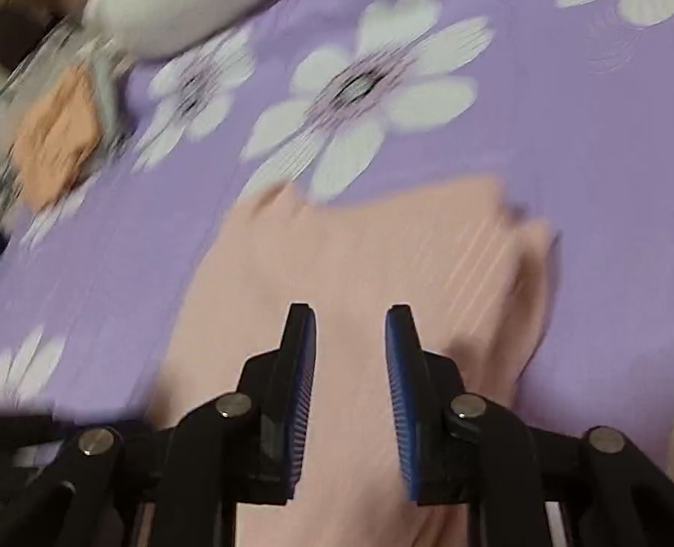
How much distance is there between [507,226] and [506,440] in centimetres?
13.9

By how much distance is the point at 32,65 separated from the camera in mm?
1086

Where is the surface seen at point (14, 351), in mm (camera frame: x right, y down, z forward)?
(-395, 113, 456)

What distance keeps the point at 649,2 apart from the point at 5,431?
20.29 inches

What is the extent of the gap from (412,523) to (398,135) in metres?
0.254

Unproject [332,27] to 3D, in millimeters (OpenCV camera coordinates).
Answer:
(-7, -266, 446)

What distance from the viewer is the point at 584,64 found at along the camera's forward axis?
0.841 ft

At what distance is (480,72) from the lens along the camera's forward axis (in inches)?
12.13

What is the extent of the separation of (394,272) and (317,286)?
41 millimetres

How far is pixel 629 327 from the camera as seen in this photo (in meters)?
0.163

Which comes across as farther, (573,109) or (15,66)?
(15,66)

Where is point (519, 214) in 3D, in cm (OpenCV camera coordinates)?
(9.6, -2.9, 22.5)

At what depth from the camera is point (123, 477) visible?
0.070m

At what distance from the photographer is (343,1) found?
425 millimetres

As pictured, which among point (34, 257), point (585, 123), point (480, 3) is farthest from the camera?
point (34, 257)

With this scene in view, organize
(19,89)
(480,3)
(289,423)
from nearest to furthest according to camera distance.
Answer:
(289,423) < (480,3) < (19,89)

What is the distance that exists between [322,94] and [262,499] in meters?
0.397

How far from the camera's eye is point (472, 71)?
31.4 cm

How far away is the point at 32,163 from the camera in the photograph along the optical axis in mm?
684

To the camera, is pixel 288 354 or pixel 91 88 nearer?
pixel 288 354

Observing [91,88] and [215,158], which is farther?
[91,88]

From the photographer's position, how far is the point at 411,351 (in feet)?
0.338

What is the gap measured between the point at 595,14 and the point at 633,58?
0.074 metres
